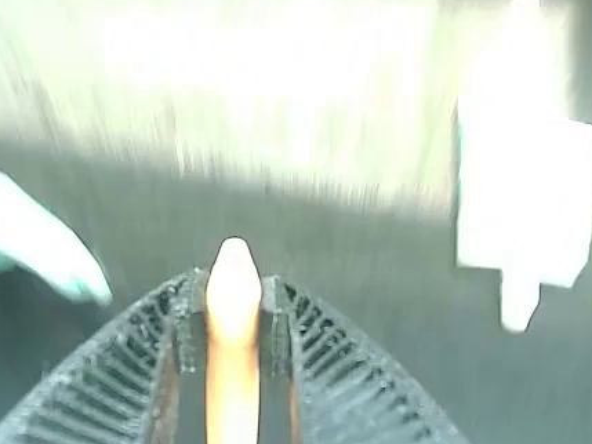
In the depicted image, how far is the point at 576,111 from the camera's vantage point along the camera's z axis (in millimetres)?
294

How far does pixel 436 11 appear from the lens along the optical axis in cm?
29.0

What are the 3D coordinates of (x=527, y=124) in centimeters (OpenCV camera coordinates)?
(10.7, -4.5, 29.1)

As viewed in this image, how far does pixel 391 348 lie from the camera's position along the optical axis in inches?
10.78

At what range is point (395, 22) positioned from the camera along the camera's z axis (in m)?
0.287

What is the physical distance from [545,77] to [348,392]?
0.241 meters

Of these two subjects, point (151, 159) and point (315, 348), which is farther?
point (151, 159)

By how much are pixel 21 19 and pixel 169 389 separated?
0.719 feet

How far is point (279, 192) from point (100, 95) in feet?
0.291

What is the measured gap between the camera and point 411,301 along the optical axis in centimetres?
27.7

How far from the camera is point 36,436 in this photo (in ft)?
0.284

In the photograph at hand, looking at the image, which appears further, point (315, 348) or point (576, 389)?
point (576, 389)

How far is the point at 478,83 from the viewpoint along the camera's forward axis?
290mm

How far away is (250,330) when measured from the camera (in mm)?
130

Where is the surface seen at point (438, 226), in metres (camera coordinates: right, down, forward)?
(0.064, 0.002, 0.281)

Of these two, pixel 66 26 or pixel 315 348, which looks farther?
pixel 66 26

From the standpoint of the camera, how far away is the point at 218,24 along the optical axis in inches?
10.87

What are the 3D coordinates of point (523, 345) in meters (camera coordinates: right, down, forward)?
(0.100, 0.054, 0.280)

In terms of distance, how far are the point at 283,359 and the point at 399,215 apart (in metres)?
0.167

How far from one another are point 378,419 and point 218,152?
19.4 cm

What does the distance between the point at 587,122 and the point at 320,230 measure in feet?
0.446
